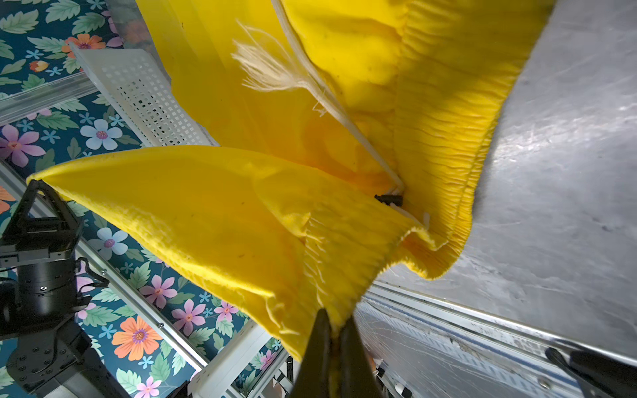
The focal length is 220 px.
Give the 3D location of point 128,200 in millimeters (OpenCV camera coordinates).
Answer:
(-151, 6, 163)

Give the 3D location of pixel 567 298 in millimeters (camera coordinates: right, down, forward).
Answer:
(171, 73, 162)

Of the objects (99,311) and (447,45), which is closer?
(447,45)

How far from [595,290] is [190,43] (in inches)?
16.94

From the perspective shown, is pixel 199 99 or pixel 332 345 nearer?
pixel 332 345

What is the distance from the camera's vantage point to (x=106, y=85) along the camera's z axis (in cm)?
37.9

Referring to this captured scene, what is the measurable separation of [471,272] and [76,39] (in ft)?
3.048

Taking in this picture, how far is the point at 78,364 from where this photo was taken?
352 millimetres

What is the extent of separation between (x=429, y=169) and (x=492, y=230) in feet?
0.260

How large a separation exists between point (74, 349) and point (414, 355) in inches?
23.71

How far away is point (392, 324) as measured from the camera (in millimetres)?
448

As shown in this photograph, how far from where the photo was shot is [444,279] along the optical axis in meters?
0.248

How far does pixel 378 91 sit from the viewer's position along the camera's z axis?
0.439 ft

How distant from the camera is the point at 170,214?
15.5cm

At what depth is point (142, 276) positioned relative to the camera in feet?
2.226

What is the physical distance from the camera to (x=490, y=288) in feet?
0.683

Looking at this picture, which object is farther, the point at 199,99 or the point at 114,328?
the point at 114,328
